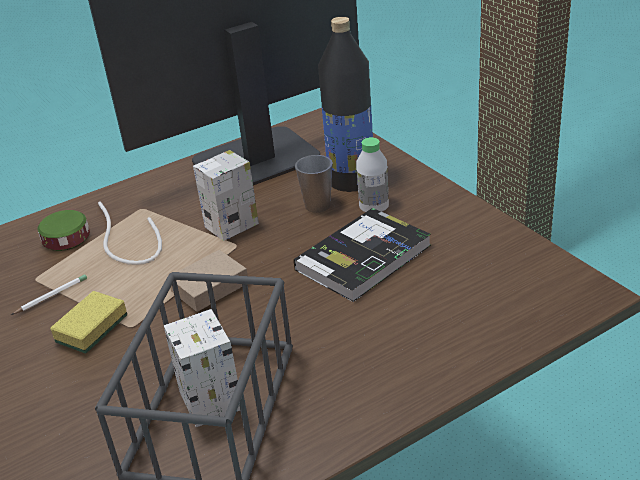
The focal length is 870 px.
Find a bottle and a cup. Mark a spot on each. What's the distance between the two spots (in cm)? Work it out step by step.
Bottle: at (372, 177), depth ≈ 148.6 cm
Cup: at (315, 182), depth ≈ 149.9 cm
Difference across the image ≈ 9.8 cm
Depth difference = 149.9 − 148.6 = 1.3 cm
Total distance = √(difference across the image² + depth difference²) = √(9.8² + 1.3²) = 9.9 cm
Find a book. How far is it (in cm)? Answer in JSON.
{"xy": [362, 253], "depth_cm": 139.3}
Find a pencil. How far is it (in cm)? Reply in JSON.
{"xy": [51, 294], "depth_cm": 139.6}
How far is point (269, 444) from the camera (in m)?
1.110
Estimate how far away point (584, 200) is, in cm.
293.3
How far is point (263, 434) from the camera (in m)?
1.114
